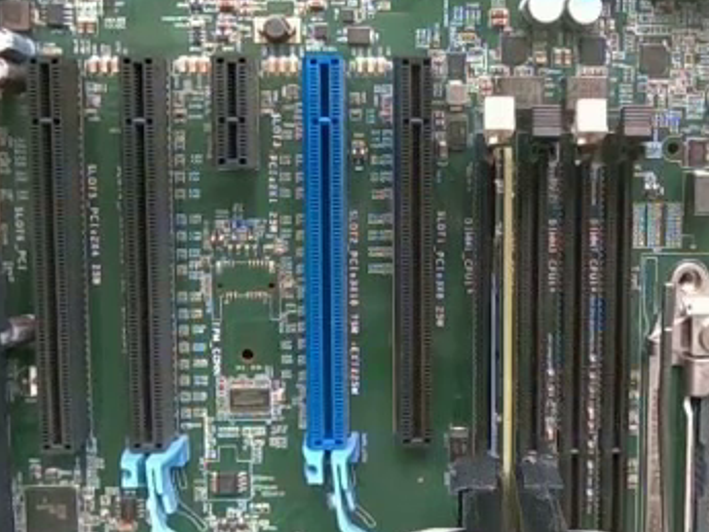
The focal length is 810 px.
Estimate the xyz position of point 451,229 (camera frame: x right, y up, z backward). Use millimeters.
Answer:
(23, 9, -192)

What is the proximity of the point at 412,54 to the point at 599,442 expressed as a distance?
10.4 centimetres

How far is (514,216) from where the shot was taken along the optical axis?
0.19 meters

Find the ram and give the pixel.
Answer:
(506, 364)

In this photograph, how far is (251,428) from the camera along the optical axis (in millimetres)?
201

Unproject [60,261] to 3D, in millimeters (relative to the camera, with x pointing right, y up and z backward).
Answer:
(-65, 1, -190)

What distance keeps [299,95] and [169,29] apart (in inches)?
1.31

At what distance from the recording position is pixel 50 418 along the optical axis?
0.640 feet

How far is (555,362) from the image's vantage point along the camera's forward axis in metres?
0.19

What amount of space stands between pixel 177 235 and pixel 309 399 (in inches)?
1.94

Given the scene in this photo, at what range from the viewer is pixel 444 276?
0.635ft

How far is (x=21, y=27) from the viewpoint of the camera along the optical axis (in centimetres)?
18.9

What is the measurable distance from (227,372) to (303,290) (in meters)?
0.03

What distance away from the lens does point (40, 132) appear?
0.19 metres

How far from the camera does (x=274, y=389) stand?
0.655 feet

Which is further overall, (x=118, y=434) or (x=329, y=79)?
(x=118, y=434)
